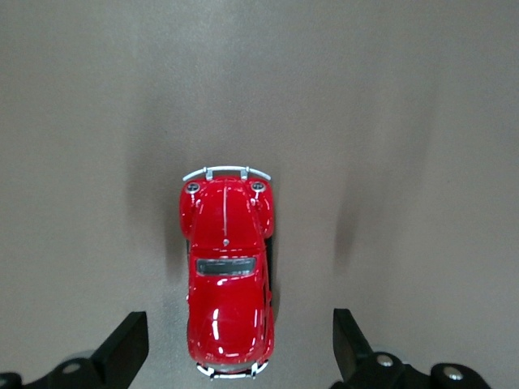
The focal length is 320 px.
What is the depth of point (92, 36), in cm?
14.8
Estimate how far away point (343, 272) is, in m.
0.176
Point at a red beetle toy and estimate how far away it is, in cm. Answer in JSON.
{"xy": [225, 208], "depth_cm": 14.3}
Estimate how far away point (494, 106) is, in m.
0.165
